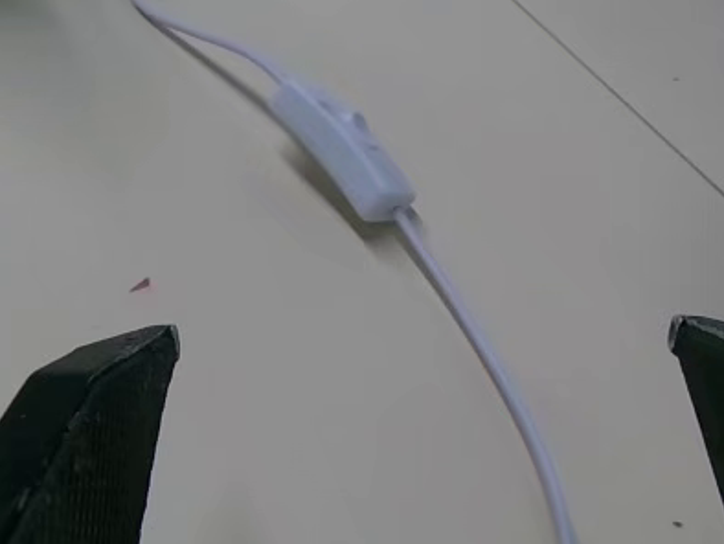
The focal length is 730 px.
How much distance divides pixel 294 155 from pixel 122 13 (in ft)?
0.352

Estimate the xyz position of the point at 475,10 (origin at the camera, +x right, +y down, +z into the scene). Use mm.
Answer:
(57, -133, 369)

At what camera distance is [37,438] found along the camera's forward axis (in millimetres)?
66

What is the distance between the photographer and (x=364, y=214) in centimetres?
23.4

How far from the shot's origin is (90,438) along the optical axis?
7.2cm

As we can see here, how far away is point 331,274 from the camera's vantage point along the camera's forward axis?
23.3cm

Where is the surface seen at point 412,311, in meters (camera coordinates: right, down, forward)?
(0.016, 0.012, 0.228)

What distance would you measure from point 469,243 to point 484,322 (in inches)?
1.36

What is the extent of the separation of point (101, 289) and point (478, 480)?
4.77 inches

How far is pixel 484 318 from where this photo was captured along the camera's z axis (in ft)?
0.760

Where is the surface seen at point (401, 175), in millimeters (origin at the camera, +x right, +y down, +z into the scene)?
(13, -32, 242)

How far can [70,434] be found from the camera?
6.7cm

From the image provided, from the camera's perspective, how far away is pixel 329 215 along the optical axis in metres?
0.250

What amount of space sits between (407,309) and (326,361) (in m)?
0.034

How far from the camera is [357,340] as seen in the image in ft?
0.714

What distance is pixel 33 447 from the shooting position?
0.065m

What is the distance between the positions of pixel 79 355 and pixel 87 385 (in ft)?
0.041
